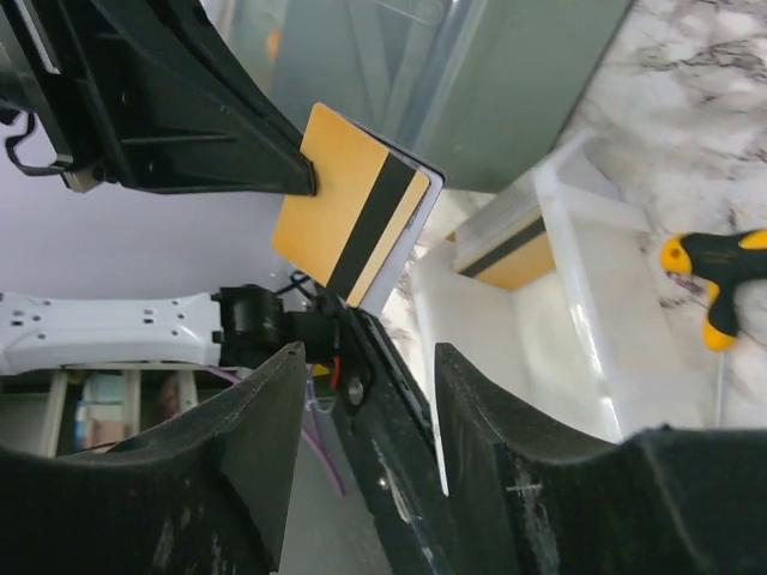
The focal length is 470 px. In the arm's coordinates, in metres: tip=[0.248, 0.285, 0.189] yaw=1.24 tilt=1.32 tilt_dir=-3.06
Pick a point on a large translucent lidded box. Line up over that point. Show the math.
Large translucent lidded box: at (517, 84)
Going straight down, the gripper lands at: (663, 365)
Error right in the image ≈ -0.026 m
Error up in the image ≈ 0.156 m
Image right, in the arm's axes = (cos(yaw), sin(yaw)) = (cos(1.24), sin(1.24)) = (0.325, 0.946)
Image up, in the arm's axes = (-sin(yaw), cos(yaw)) = (-0.946, 0.325)
Move = error right · image right + error up · image up = -0.026 · (0.325, 0.946) + 0.156 · (-0.946, 0.325) = (-0.156, 0.026) m
Target = tip + move = (0.248, 0.285) + (-0.156, 0.026) = (0.092, 0.311) m
Length of the move = √((-0.156)² + 0.026²) = 0.158 m
Lined up already (within 0.02 m)? 0.158 ≥ 0.02, so no
